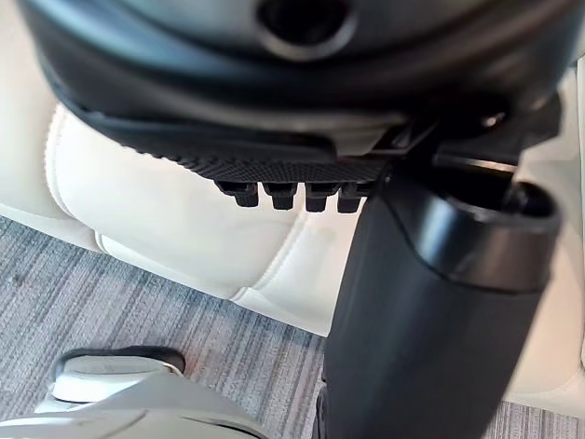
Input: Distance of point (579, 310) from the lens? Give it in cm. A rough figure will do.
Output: About 33 centimetres
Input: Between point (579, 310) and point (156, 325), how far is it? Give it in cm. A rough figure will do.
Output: About 65 centimetres
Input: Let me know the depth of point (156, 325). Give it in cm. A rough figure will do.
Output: About 52 centimetres
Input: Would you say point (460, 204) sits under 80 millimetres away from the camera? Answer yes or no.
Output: Yes
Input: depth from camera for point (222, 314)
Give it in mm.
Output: About 556 millimetres
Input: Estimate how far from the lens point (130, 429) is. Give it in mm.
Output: About 167 millimetres
